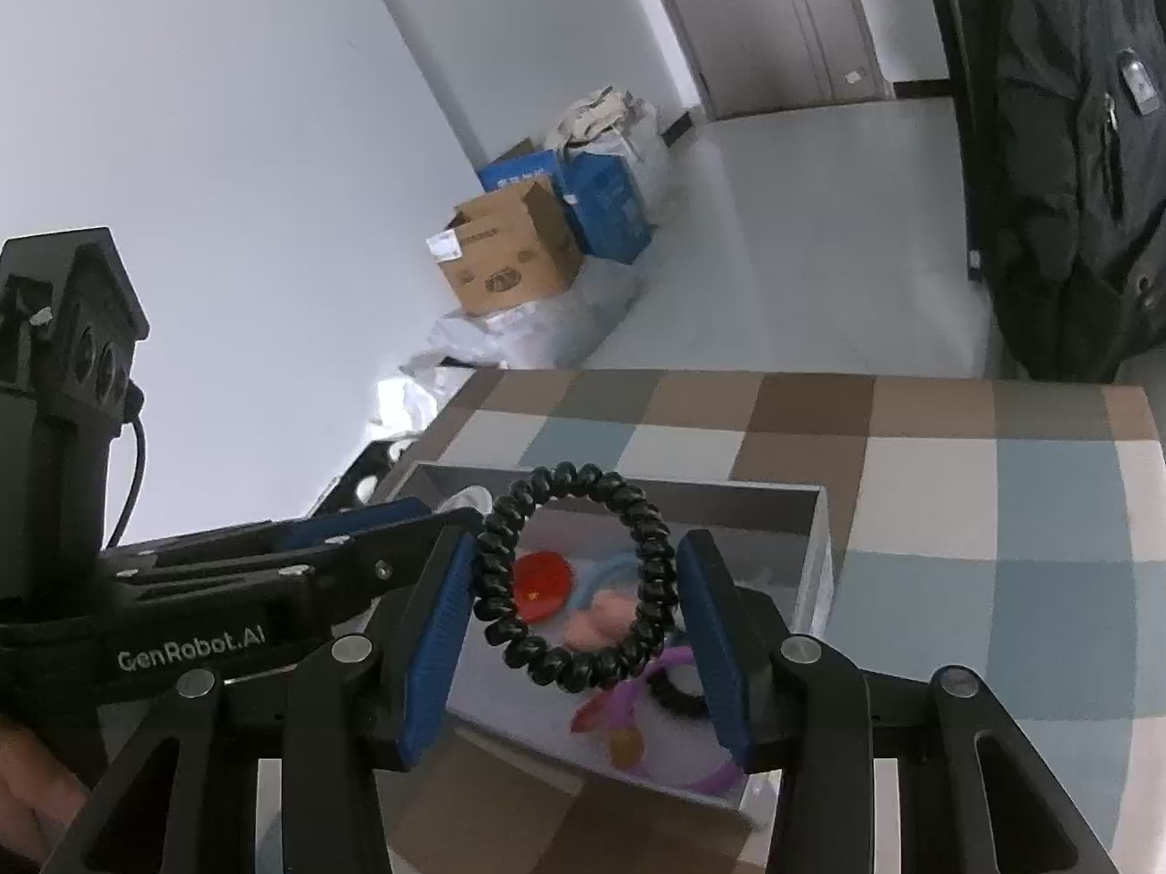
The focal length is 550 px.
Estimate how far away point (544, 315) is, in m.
1.122
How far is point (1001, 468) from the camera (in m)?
0.182
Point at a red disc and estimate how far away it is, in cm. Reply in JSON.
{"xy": [542, 575], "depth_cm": 24.1}
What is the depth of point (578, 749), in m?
0.174
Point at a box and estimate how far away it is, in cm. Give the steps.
Pixel: (507, 249)
Edges: (445, 275), (568, 226)
Size in pixels = sqrt((568 - 445)^2 + (275 - 226)^2) = 132 px
Actual size ≈ 29.1 cm
Depth = focal length * actual size / size in pixels = 550 * 29.1 / 132 = 121.2 cm
